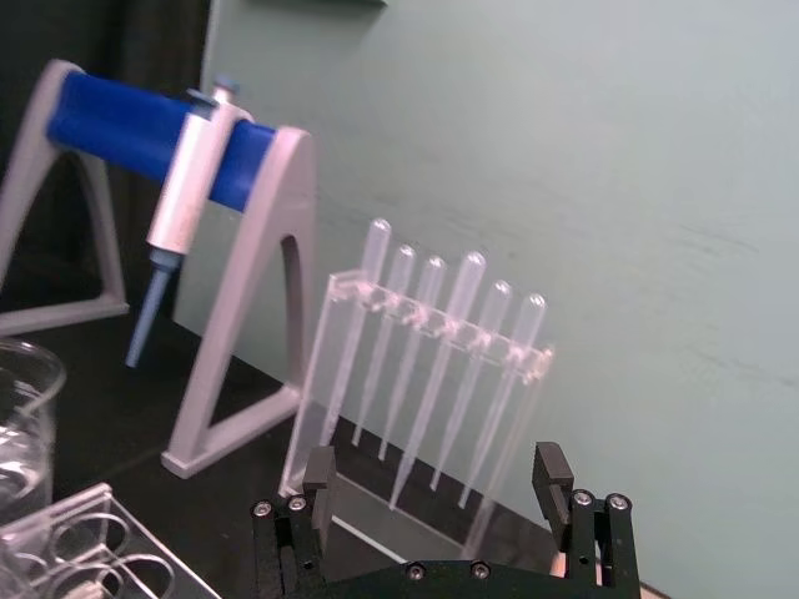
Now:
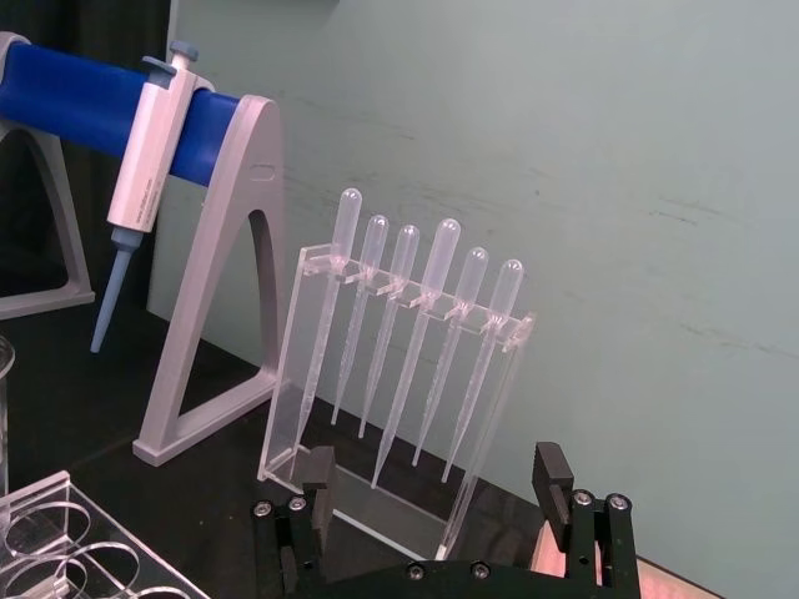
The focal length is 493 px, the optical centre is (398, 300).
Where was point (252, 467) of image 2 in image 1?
[274, 482]
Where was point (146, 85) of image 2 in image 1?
[189, 116]
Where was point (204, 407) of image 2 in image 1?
[231, 421]
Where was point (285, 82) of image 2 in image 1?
[316, 105]
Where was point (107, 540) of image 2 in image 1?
[144, 553]
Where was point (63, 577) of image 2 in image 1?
[97, 583]
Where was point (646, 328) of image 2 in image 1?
[667, 357]
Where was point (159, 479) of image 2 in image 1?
[185, 491]
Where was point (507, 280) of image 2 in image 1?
[529, 314]
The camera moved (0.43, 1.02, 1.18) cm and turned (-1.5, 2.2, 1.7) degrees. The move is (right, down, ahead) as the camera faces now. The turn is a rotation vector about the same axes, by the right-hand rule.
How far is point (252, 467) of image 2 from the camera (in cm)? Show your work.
Match in image 1: (274, 482)
Lens distortion: small
Corrected for the turn = (274, 482) rotated by (1.5, -2.2, -1.7) degrees = (260, 473)
Parallax in x = 260 - 252 = 8 px, too small to triangulate
Estimated depth ~ 39.8 cm
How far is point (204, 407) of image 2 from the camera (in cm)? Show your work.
Match in image 1: (231, 421)
Lens distortion: small
Corrected for the turn = (231, 421) rotated by (1.5, -2.2, -1.7) degrees = (214, 414)
Parallax in x = 214 - 204 = 10 px
Pixels from centre = 214 - 398 = -184 px
Depth = (focal length * move right - pixels from centre * move ahead) / parallax = (493 * 0.43 - (-184) * 1.18) / 10 = (211.99 - (-217.12)) / 10 = 429.11 / 10 = 42.9 cm
